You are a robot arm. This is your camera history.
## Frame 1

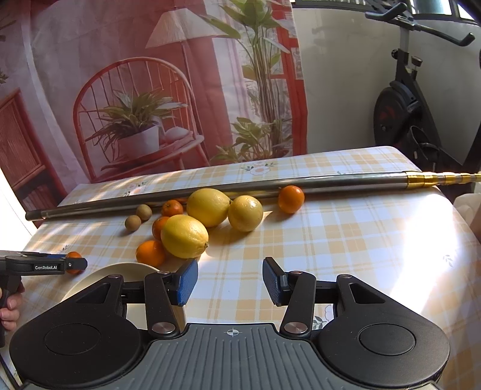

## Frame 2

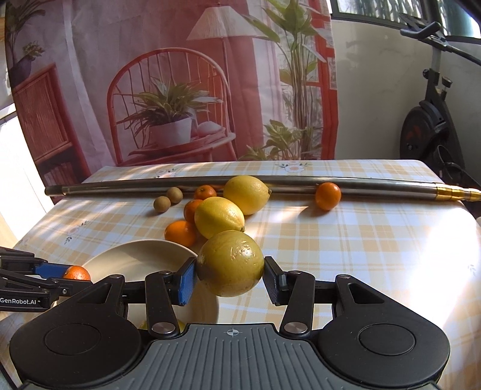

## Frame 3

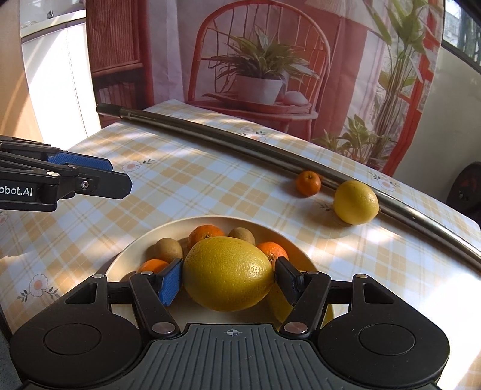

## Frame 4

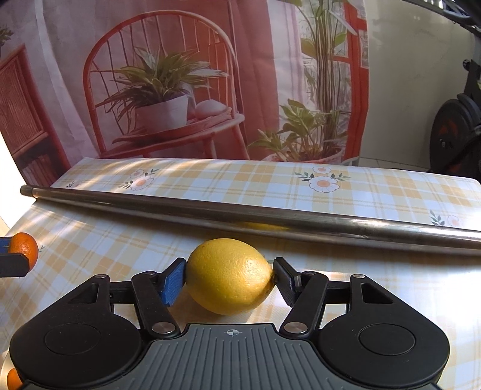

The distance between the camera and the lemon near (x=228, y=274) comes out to 11.4 centimetres.
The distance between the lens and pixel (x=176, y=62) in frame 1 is 58.3 centimetres.
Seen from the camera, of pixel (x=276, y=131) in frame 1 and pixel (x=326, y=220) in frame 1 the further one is pixel (x=276, y=131) in frame 1.
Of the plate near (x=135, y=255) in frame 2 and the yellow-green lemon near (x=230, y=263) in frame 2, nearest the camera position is the yellow-green lemon.
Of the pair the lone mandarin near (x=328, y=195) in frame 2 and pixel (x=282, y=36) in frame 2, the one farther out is pixel (x=282, y=36) in frame 2.
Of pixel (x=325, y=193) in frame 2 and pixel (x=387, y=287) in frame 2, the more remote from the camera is pixel (x=325, y=193) in frame 2.
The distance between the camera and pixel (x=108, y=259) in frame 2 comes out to 24.9 centimetres.
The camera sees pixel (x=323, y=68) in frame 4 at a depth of 54.2 centimetres.
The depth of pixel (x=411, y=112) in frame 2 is 82.1 centimetres.
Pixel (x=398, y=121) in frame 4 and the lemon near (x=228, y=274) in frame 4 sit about 127.3 centimetres from each other.
